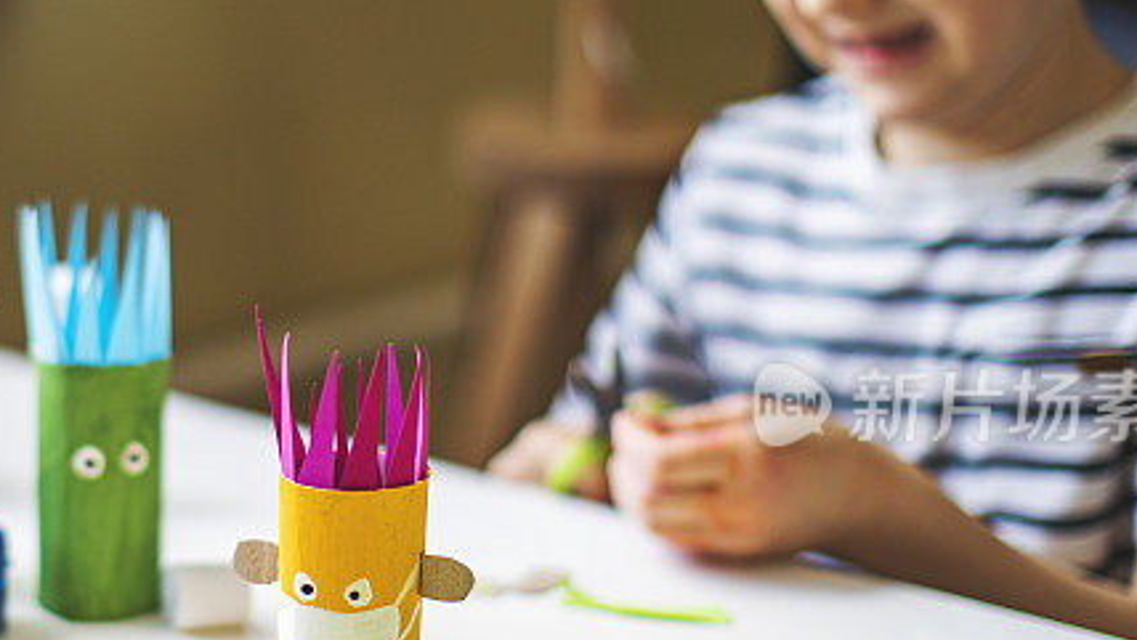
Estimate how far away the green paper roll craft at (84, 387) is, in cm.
101.1
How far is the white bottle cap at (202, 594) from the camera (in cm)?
101.1
